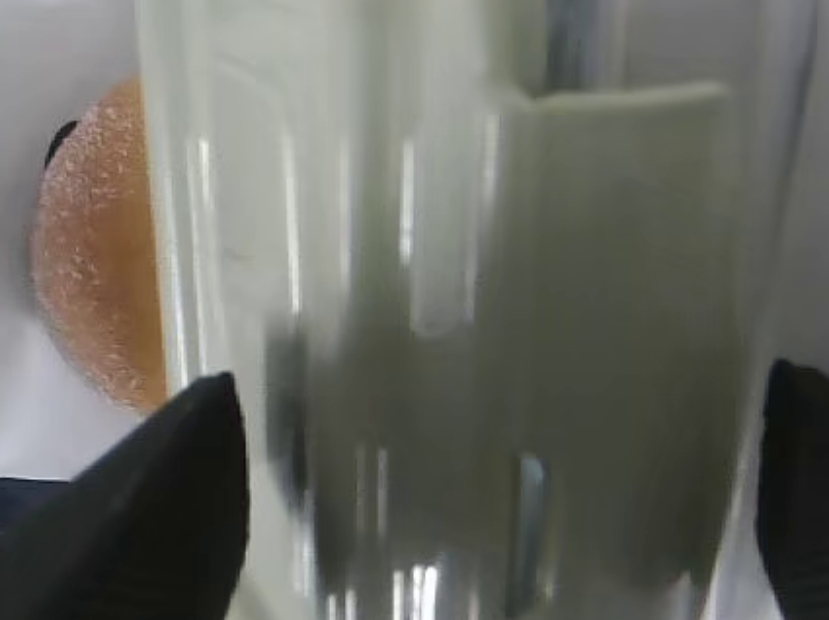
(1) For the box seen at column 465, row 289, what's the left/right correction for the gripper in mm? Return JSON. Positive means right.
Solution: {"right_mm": -3}
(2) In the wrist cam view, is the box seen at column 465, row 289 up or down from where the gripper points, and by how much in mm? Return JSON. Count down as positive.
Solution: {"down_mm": -35}
